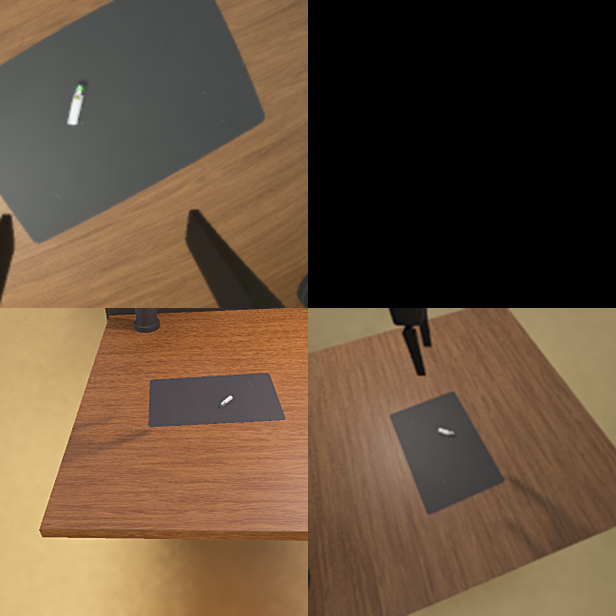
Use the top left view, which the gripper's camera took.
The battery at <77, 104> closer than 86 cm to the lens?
yes
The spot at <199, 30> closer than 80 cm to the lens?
yes
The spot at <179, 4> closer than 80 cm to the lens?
yes
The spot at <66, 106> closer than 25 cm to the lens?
no
